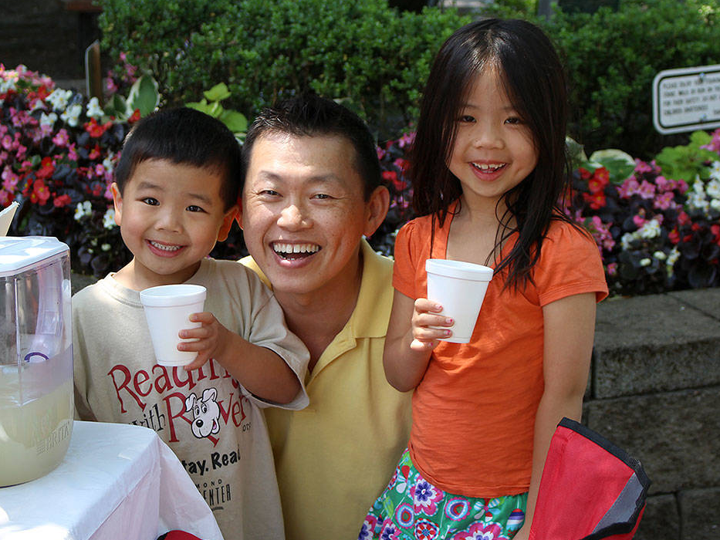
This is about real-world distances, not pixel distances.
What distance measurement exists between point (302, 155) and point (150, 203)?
34 cm

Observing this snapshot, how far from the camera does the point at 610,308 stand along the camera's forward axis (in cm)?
327

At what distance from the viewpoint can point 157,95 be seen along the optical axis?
13.0ft

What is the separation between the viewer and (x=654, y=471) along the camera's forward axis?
3144 mm

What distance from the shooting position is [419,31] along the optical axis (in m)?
4.07

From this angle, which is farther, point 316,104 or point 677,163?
point 677,163

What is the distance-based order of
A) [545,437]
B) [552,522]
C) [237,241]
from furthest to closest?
[237,241], [545,437], [552,522]

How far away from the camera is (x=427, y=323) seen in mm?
1744

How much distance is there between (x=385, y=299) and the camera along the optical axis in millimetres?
2268

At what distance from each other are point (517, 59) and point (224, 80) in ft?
8.31

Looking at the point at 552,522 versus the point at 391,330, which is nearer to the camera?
the point at 552,522

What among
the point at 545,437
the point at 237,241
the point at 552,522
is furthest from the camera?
the point at 237,241

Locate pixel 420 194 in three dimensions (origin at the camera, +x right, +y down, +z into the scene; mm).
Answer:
(137, -171, 2164)

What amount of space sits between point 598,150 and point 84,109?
235 cm

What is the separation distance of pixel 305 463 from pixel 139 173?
80 cm

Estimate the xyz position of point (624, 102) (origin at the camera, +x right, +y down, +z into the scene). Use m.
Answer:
(1.16, -0.74, 4.28)

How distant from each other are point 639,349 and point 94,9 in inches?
205

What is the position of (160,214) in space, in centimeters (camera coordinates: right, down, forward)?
(-41, -11, 197)

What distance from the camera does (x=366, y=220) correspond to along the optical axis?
7.09ft

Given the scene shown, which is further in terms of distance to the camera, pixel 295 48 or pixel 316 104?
pixel 295 48

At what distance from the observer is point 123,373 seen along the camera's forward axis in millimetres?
2002

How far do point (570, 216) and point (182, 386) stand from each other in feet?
3.09

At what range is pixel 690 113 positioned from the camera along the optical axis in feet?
13.2
